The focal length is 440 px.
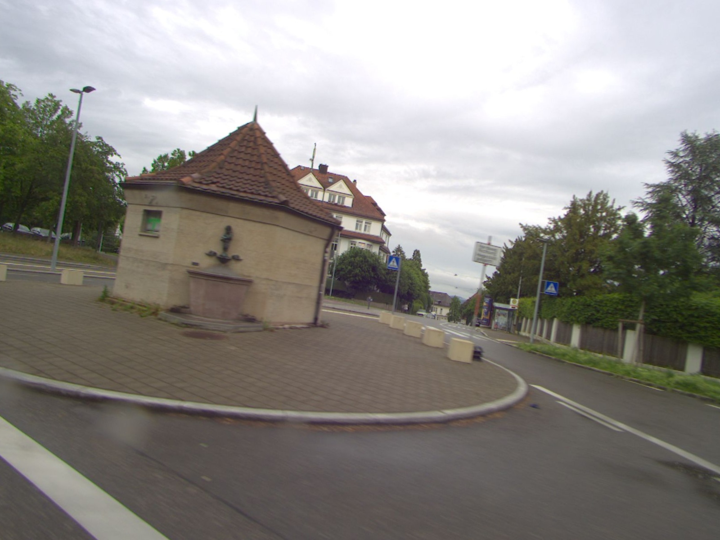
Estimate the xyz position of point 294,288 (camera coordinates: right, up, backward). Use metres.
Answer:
(-1.52, -0.42, -10.39)

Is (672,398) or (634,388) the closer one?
(672,398)

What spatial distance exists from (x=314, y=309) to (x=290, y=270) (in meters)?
1.33

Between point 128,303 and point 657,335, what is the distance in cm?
2114

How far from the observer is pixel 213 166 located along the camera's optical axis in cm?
1022

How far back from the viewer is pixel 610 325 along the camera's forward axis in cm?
2068

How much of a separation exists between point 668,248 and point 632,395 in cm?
821

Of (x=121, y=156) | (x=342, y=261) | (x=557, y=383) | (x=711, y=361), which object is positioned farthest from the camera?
(x=342, y=261)

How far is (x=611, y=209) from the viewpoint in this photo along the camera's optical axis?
80.1 ft

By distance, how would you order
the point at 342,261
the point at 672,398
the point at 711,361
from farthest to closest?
1. the point at 342,261
2. the point at 711,361
3. the point at 672,398

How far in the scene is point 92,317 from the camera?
8.17 m

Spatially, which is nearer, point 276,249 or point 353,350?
point 353,350

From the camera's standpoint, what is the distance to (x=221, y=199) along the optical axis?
9397 mm

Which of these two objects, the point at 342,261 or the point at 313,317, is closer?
the point at 313,317

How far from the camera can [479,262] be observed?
36.1 ft

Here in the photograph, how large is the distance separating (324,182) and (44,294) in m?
57.0

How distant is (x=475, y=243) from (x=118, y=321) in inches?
305

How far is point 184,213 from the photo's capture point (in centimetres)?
938

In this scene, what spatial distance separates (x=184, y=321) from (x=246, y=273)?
1.75 metres

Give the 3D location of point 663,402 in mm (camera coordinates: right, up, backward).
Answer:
(7080, -2967, -10002)

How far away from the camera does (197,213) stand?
371 inches

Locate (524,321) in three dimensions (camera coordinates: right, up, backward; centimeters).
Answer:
(1480, -451, -3933)

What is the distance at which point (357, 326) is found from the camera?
14062 millimetres
